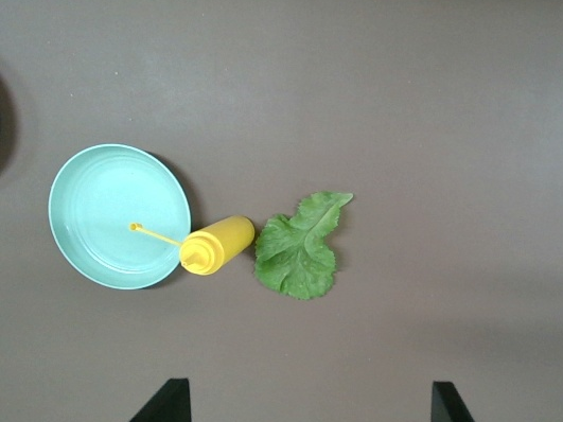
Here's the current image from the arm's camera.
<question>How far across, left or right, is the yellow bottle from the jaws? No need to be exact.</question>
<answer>Left 0.12 m</answer>
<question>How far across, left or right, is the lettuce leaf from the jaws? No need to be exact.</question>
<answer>Left 0.05 m</answer>
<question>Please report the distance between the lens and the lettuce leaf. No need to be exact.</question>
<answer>Roughly 0.56 m</answer>
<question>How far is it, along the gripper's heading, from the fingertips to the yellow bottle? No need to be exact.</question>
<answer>Roughly 0.27 m</answer>
